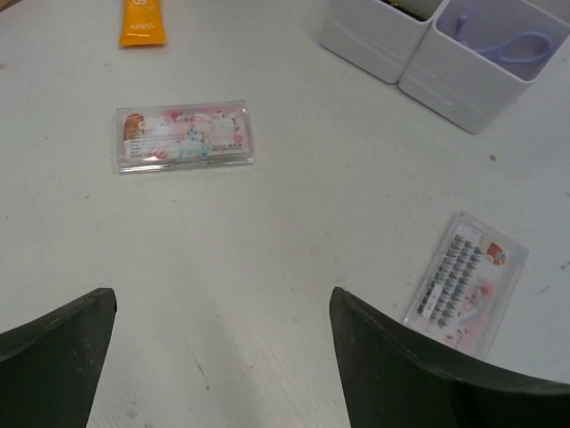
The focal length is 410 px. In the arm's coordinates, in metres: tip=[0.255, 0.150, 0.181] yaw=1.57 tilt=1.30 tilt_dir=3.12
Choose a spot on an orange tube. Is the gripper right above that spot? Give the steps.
Orange tube: pixel (142, 21)
Spot straight below the gripper: (213, 365)
Offset right in the image ~ -0.080 m
Offset up in the image ~ 0.324 m
Image right, in the arm's axes = (cos(yaw), sin(yaw)) = (cos(1.57), sin(1.57)) = (0.001, 1.000)
Image up, in the arm's axes = (-sin(yaw), cos(yaw)) = (-1.000, 0.001)
Move = offset right * image right + offset up * image up = -0.080 * (0.001, 1.000) + 0.324 * (-1.000, 0.001) = (-0.324, -0.080) m
New position = tip + move = (0.255, 0.150) + (-0.324, -0.080) = (-0.069, 0.070) m
Length of the move = sqrt((-0.324)**2 + (-0.080)**2) = 0.334 m
Lined up (within 0.02 m)? 0.334 >= 0.02, so no
